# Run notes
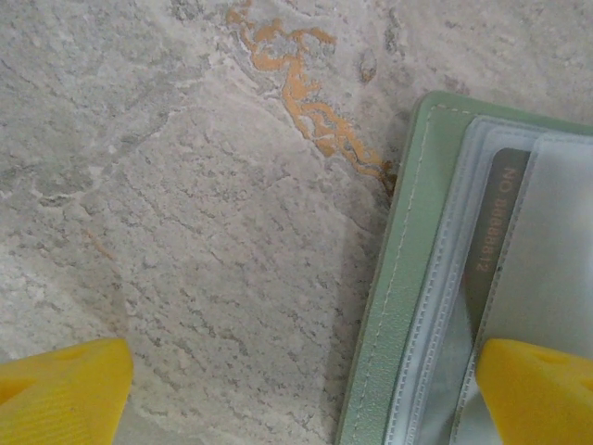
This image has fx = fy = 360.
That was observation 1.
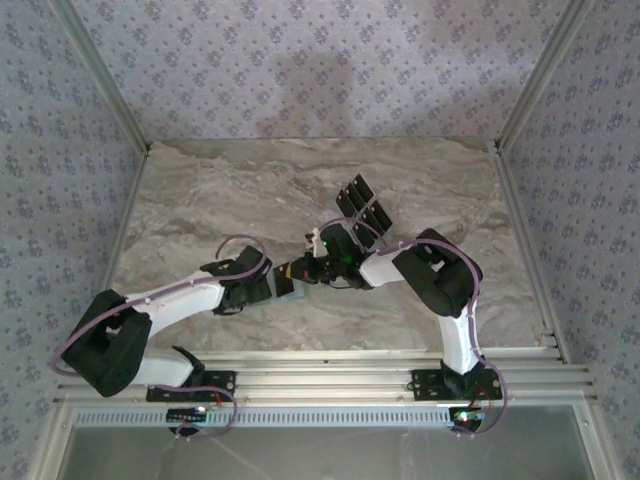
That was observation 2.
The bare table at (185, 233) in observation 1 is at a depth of 96 mm.
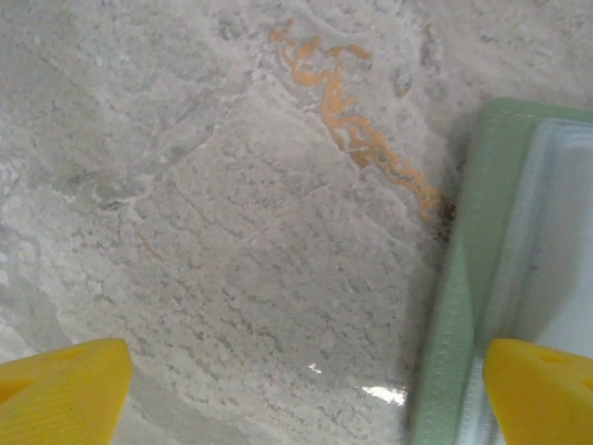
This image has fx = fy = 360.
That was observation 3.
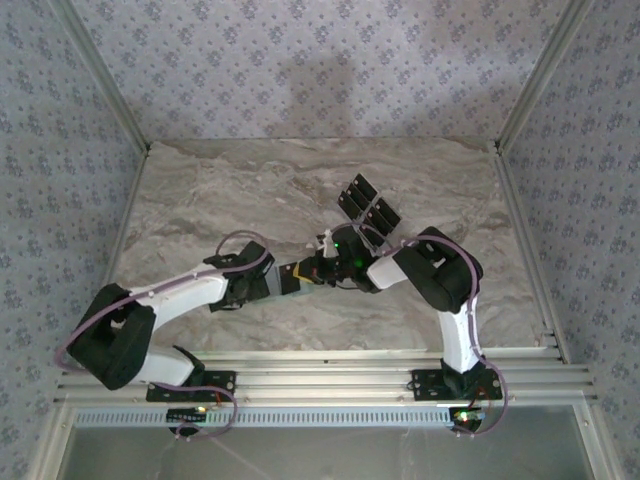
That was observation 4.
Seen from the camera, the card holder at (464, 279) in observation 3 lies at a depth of 91 mm.
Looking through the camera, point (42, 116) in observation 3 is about 104 mm away.
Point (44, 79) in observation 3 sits 103 mm from the camera.
